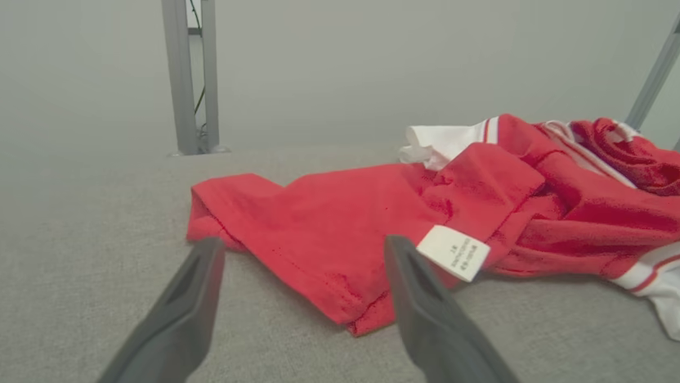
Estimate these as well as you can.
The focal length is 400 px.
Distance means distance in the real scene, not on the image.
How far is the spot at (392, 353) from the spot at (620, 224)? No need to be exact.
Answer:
17 cm
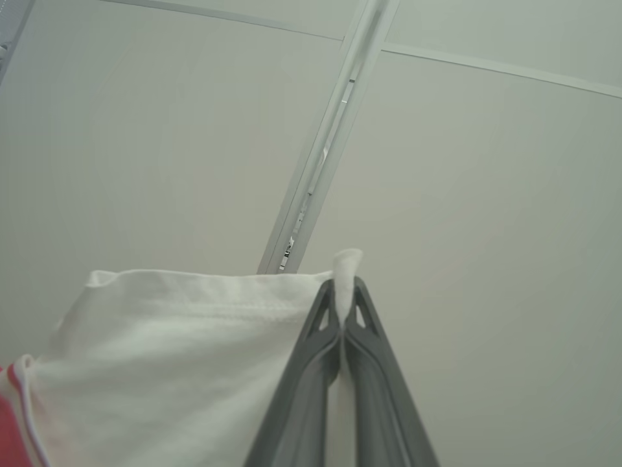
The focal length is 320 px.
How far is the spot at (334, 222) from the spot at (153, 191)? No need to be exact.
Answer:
36 cm
